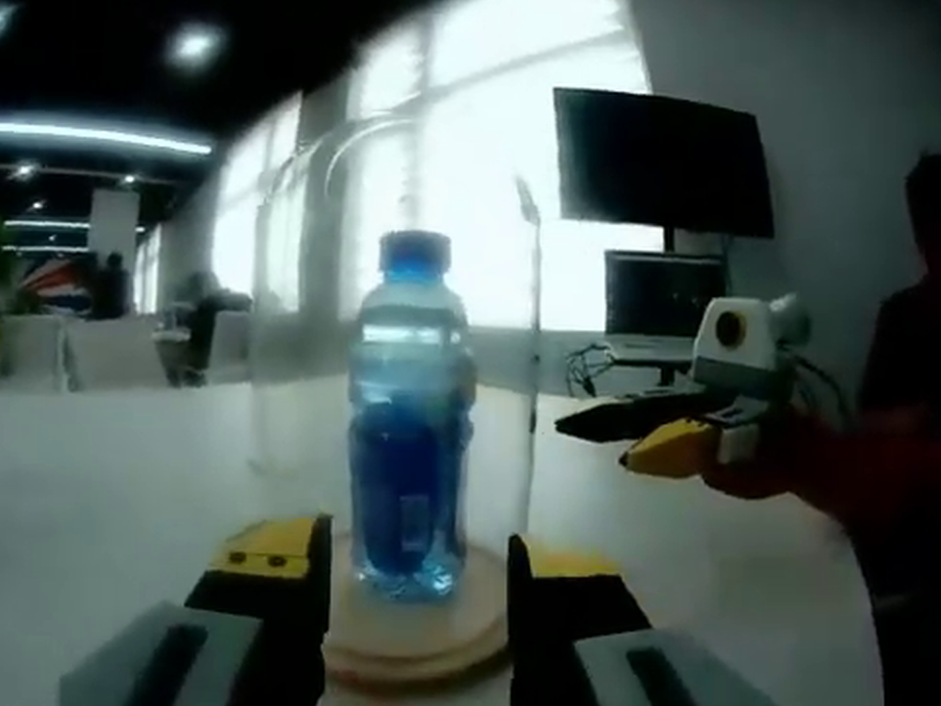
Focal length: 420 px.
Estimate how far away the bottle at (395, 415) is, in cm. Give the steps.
Real size ≈ 6.0 cm
Edges: (353, 414), (468, 417)
Apparent size = sqrt((468 - 353)^2 + (417 - 414)^2) = 115 px
Depth = focal length * real size / apparent size = 420 * 6.0 / 115 = 21.9 cm
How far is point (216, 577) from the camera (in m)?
0.073
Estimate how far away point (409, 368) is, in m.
0.200
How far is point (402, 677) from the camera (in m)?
0.158
